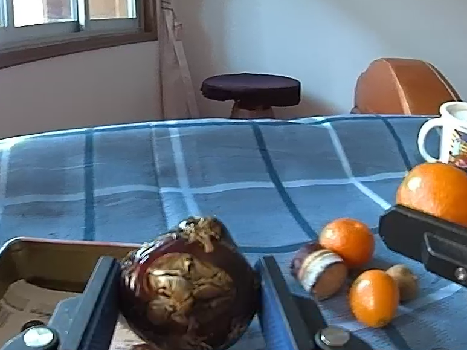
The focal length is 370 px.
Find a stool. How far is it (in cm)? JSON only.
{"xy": [251, 92], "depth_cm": 201.6}
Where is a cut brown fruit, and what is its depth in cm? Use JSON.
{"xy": [322, 270], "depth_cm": 23.6}
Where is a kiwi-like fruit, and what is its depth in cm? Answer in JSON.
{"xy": [403, 282], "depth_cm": 22.6}
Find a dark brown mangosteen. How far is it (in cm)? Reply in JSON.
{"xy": [189, 297], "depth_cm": 9.5}
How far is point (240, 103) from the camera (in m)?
2.098
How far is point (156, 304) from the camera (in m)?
0.097
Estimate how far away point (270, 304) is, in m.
0.094
